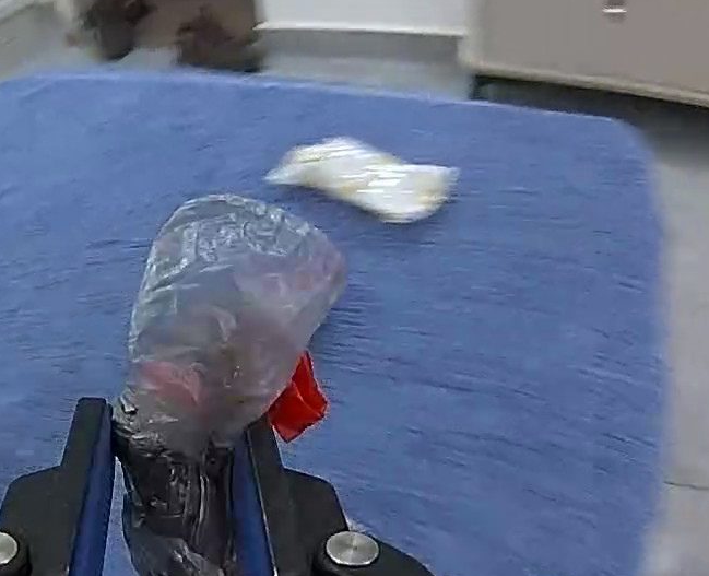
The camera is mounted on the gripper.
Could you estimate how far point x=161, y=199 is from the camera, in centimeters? 41.9cm
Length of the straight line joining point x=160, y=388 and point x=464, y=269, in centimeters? 27.2cm
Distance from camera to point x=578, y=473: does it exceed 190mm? Yes
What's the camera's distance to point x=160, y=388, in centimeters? 10.7cm
